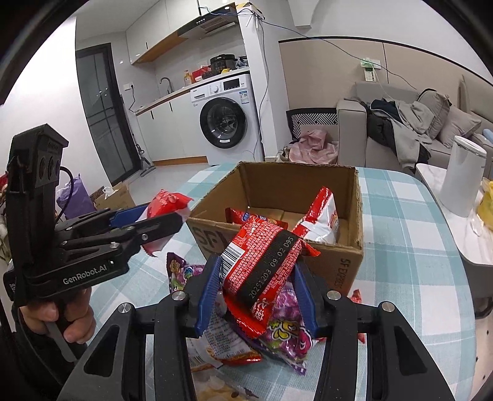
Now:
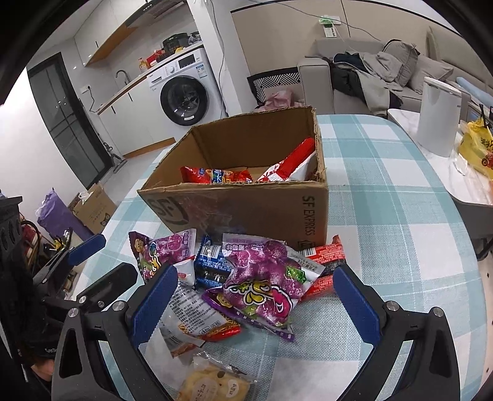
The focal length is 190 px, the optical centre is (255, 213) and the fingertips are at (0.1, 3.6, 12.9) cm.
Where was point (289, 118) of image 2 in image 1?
[332, 176]
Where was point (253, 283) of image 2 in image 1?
[283, 322]
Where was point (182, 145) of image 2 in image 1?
[229, 180]
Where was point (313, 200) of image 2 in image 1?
[349, 262]
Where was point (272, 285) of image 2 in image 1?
[300, 326]
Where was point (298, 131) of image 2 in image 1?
[338, 188]
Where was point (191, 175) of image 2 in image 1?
[235, 216]
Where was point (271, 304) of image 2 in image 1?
[295, 341]
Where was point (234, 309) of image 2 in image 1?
[259, 341]
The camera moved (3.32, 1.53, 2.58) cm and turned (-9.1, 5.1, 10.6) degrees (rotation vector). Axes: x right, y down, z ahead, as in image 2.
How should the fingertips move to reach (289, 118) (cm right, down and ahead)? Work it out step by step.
Same point in image 1: (332, 176)
Lens distortion: too large to triangulate
Depth by eye ≈ 26.6 cm
Right of the camera ≈ 5.3 cm
Down from the camera ≈ -14.8 cm
From the fingertips = (right, down, depth) − fingertips = (5.3, -14.8, 26.6) − (0.1, 3.6, 12.9) = (5.2, -18.4, 13.7) cm
Would the fingertips close on that exact spot? no
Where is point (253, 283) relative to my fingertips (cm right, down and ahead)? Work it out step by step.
Same point in image 1: (283, 322)
Lens distortion: too large to triangulate
Depth by eye ≈ 17.0 cm
Right of the camera ≈ -0.2 cm
Down from the camera ≈ 6.6 cm
From the fingertips = (right, down, depth) − fingertips = (-0.2, 6.6, 17.0) − (0.1, 3.6, 12.9) = (-0.3, 3.0, 4.1) cm
Would the fingertips close on that exact spot? no
